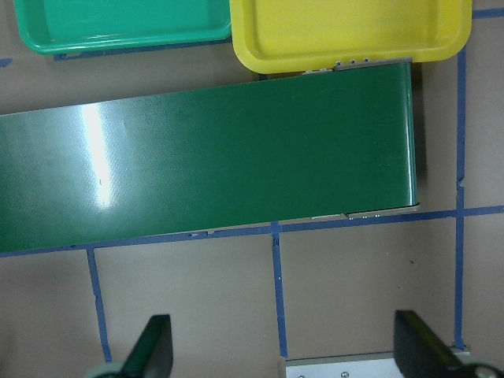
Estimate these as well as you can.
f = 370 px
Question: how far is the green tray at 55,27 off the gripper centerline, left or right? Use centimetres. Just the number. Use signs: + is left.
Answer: 24.8

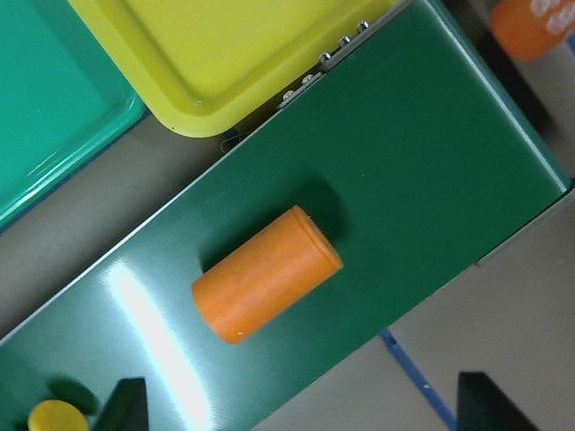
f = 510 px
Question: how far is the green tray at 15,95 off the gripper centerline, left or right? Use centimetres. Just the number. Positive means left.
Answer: 19.0

